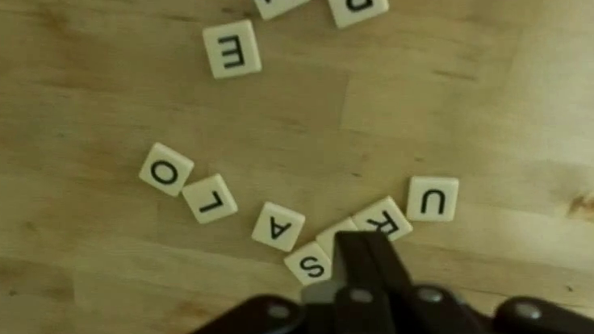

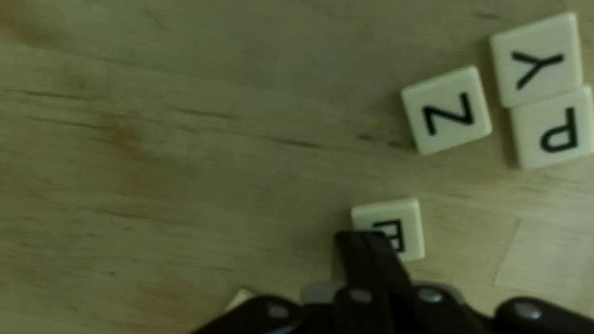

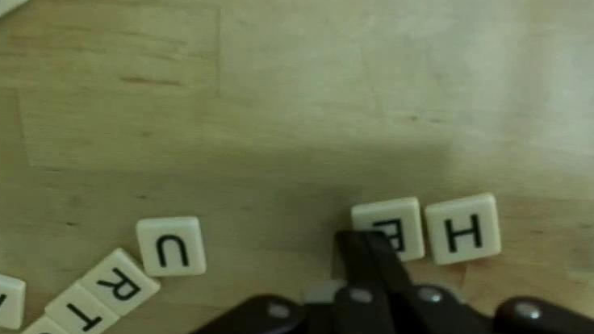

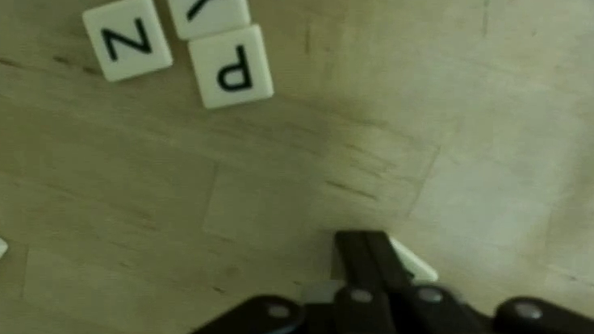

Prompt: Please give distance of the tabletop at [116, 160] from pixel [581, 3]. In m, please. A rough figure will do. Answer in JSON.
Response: {"value_m": 0.13}

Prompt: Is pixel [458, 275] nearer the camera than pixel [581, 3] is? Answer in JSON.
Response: {"value": false}

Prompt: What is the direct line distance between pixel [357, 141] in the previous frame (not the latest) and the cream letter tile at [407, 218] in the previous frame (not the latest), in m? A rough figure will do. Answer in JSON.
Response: {"value_m": 0.03}

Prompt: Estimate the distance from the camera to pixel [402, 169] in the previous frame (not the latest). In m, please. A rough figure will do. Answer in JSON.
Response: {"value_m": 0.17}

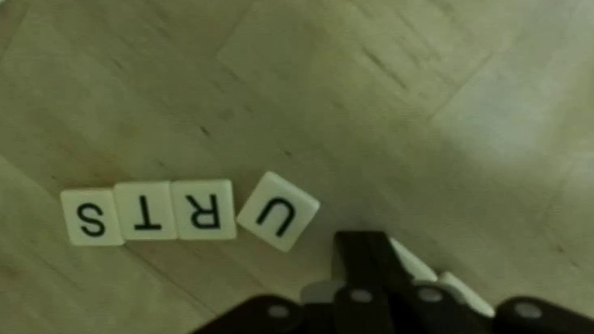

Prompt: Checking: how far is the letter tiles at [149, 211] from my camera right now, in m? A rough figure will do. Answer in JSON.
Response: {"value_m": 0.18}

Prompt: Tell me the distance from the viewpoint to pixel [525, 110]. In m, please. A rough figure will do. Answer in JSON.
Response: {"value_m": 0.16}

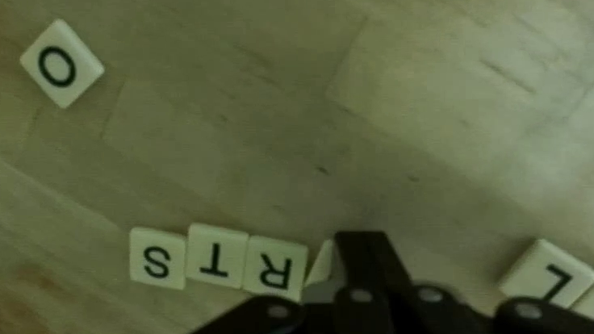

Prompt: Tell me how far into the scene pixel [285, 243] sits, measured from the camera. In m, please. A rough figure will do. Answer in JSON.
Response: {"value_m": 0.18}

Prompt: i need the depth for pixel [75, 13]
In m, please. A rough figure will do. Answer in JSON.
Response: {"value_m": 0.16}

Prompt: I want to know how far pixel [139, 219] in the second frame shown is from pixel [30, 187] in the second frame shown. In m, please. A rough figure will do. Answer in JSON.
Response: {"value_m": 0.03}

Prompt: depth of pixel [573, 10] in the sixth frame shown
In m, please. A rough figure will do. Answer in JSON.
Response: {"value_m": 0.15}

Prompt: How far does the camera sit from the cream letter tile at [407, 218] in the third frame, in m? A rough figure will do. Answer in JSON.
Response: {"value_m": 0.17}

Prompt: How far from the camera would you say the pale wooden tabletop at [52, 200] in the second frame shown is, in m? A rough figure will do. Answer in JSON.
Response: {"value_m": 0.17}

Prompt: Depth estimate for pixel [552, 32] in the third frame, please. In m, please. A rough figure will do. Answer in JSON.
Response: {"value_m": 0.15}

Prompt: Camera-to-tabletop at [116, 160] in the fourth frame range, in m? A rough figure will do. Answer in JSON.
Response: {"value_m": 0.17}

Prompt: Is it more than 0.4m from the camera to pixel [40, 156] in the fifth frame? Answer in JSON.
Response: {"value": false}

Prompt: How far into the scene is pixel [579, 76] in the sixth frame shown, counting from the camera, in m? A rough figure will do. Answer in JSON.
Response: {"value_m": 0.15}

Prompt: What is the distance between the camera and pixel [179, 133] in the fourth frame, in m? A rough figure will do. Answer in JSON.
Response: {"value_m": 0.16}

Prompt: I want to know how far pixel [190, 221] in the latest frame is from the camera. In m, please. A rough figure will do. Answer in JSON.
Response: {"value_m": 0.18}

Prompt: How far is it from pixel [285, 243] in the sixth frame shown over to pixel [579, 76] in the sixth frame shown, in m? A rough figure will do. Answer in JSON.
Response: {"value_m": 0.09}

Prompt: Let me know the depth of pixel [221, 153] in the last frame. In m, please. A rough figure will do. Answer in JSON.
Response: {"value_m": 0.17}

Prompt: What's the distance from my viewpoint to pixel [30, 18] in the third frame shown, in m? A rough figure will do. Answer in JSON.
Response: {"value_m": 0.15}

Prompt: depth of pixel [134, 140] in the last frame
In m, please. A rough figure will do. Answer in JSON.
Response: {"value_m": 0.17}

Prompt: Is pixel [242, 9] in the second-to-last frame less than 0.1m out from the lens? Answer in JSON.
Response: {"value": false}

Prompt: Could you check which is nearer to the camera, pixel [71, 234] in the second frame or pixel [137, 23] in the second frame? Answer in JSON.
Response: {"value": "pixel [137, 23] in the second frame"}

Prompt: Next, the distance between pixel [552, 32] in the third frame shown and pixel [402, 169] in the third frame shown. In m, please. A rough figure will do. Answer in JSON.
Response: {"value_m": 0.05}

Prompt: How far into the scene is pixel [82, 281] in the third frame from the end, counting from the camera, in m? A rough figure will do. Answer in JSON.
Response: {"value_m": 0.18}

